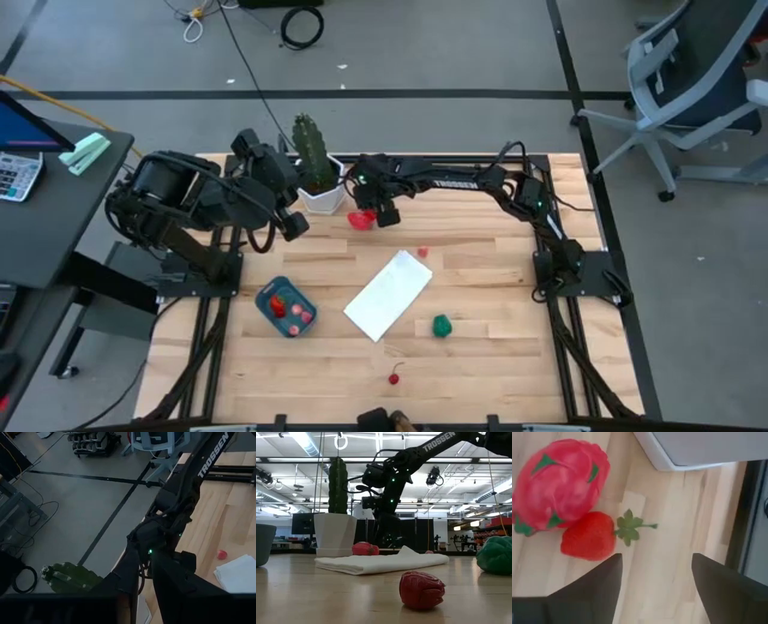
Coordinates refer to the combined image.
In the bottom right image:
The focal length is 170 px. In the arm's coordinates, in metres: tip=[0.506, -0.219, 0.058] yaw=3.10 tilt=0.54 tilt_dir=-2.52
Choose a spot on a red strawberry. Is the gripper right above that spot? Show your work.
Red strawberry: pixel (589, 542)
Where the gripper would land: (626, 545)
Offset right in the picture ≈ -0.038 m
Offset up in the picture ≈ 0.008 m
Picture right, in the arm's axes = (cos(yaw), sin(yaw)) = (cos(3.10), sin(3.10)) = (-0.999, 0.042)
Picture up, in the arm's axes = (-sin(yaw), cos(yaw)) = (-0.042, -0.999)
Move = offset right × picture right + offset up × picture up = -0.038 × (-0.999, 0.042) + 0.008 × (-0.042, -0.999) = (0.038, -0.010) m
Goal = tip + move = (0.506, -0.219) + (0.038, -0.010) = (0.544, -0.229) m
Distance to move = √(0.038² + (-0.010)²) = 0.039 m
Lined up (within 0.02 m)? 0.039 ≥ 0.02, so no
